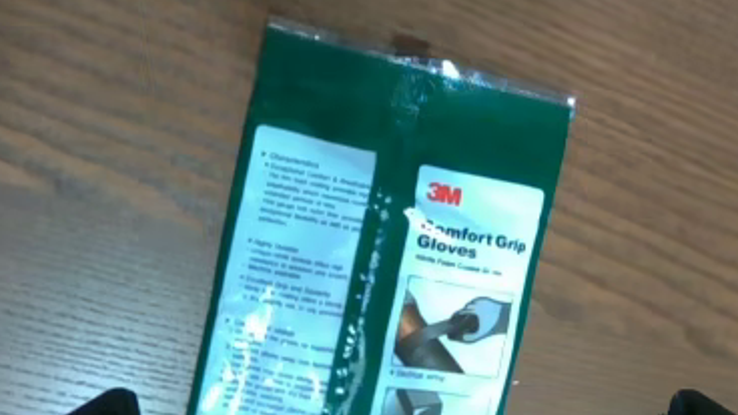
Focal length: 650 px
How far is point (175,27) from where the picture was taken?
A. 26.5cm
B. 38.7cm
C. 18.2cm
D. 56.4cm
A
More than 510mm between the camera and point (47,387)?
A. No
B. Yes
A
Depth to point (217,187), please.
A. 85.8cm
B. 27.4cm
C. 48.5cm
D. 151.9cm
B
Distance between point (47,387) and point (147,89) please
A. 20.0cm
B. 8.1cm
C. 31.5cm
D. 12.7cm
D
